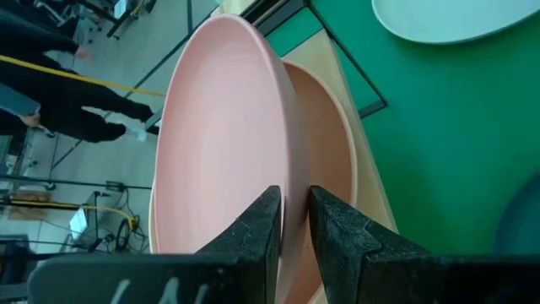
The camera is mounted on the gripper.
L/R of the salmon plate located at column 332, row 144 w.r.t. gripper - Right
forward distance from the gripper tips along the gripper's axis to the salmon plate located at column 332, row 144 - 2.3 inches
